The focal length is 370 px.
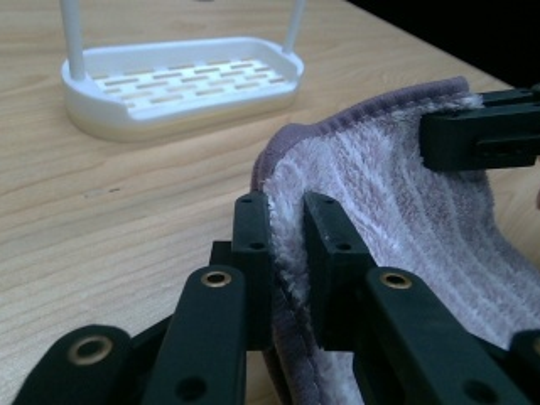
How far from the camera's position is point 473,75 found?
446mm

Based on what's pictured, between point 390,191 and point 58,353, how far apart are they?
0.116 metres

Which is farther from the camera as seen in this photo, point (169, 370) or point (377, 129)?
point (377, 129)

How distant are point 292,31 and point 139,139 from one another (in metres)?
0.143

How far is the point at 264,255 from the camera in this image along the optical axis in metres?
0.074

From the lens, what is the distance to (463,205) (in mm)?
155

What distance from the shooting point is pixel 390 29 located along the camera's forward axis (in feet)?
1.669

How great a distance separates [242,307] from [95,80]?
206 mm

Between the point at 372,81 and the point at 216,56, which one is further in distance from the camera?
the point at 372,81

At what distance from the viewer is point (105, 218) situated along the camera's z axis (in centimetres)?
16.1

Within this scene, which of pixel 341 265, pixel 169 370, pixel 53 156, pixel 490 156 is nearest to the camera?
pixel 169 370

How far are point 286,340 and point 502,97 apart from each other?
136 mm

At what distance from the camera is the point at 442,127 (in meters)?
0.134

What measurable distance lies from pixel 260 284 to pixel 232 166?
0.141 m

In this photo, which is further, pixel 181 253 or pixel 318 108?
pixel 318 108

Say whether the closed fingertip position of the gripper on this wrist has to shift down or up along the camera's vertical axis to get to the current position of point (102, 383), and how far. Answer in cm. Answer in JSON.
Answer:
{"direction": "down", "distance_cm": 1.7}

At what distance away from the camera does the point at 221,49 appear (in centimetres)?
27.4

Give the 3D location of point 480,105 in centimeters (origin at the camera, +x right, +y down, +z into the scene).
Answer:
(7.8, -3.6, 14.1)

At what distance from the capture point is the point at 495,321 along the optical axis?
0.157 metres

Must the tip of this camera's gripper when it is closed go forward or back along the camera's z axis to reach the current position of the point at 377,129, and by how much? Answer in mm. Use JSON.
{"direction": "forward", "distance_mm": 26}

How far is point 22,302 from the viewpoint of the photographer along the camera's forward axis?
126 mm

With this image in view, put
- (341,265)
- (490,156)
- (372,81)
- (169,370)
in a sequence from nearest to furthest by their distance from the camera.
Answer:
(169,370)
(341,265)
(490,156)
(372,81)

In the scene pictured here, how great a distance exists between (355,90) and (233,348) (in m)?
0.312

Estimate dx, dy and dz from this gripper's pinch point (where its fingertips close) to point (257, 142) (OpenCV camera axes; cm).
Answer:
(-1.1, -4.6, 11.9)

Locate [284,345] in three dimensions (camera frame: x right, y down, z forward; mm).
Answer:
(3, 33, 84)

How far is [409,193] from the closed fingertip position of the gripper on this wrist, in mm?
58

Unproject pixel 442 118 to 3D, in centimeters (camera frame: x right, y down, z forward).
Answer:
(6.1, -3.0, 13.3)
